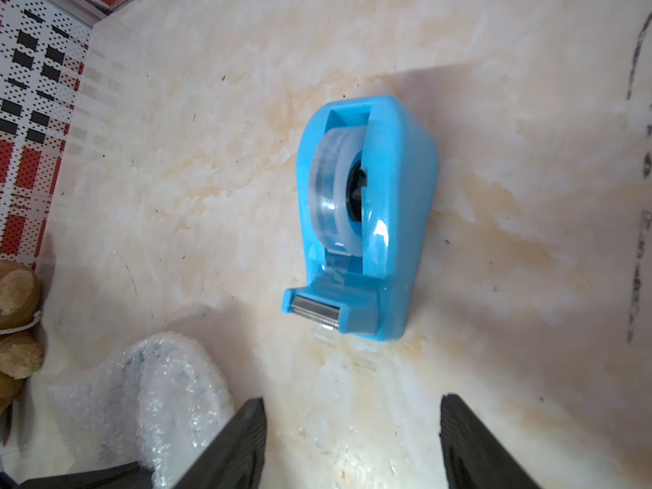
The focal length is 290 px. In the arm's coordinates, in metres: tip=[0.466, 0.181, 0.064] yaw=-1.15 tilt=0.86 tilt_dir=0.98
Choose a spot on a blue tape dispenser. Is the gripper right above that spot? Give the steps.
Blue tape dispenser: pixel (379, 203)
Going straight down, the gripper lands at: (405, 397)
Gap right in the image ≈ 0.009 m, after correcting for the viewing angle (in raw pixels, the point is left of the landing spot)
Gap up in the image ≈ 0.072 m
Image right, in the arm's axes = (cos(yaw), sin(yaw)) = (cos(-1.15), sin(-1.15)) = (0.408, -0.913)
Image up, in the arm's axes = (-sin(yaw), cos(yaw)) = (0.913, 0.408)
Move = gap right × image right + gap up × image up = 0.009 × (0.408, -0.913) + 0.072 × (0.913, 0.408) = (0.069, 0.021) m
New position = tip + move = (0.466, 0.181) + (0.069, 0.021) = (0.535, 0.202) m
Length of the move = √(0.069² + 0.021²) = 0.072 m
Lined up (within 0.02 m)? 0.072 ≥ 0.02, so no
